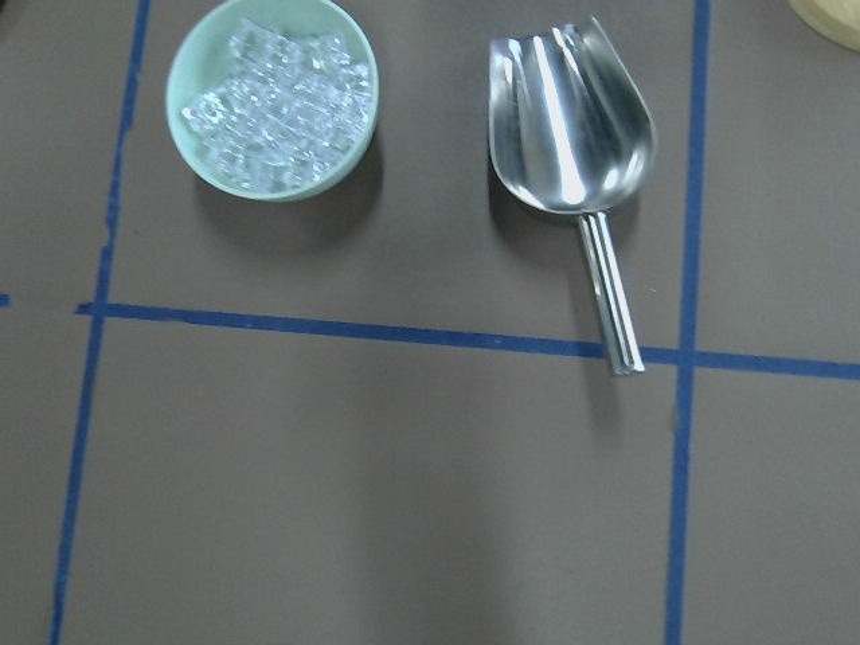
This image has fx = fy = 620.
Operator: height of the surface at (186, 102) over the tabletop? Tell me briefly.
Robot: It's 4.4 centimeters up.
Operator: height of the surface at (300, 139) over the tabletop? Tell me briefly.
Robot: Its height is 3.0 centimeters.
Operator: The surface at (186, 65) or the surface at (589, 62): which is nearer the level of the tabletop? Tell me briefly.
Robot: The surface at (589, 62) is lower.
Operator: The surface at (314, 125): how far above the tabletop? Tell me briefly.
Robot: Its height is 3.0 centimeters.
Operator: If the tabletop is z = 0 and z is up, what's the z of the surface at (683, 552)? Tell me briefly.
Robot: It's 0.0 centimeters up.
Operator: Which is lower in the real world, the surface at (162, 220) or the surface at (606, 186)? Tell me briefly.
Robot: It's the surface at (162, 220).
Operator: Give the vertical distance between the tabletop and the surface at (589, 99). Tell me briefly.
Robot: It's 2.7 centimeters up.
